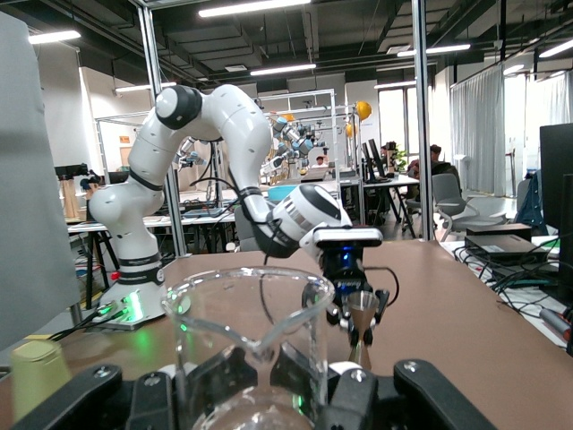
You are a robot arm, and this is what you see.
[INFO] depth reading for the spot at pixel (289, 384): 98 millimetres
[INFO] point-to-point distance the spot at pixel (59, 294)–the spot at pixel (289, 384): 1993 millimetres
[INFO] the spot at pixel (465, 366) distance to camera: 665 millimetres
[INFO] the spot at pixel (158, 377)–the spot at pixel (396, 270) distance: 1189 millimetres
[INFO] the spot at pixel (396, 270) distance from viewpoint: 1215 millimetres
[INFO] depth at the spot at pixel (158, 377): 111 millimetres
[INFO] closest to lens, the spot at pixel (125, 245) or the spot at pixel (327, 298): the spot at pixel (327, 298)
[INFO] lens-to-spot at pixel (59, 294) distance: 1701 millimetres
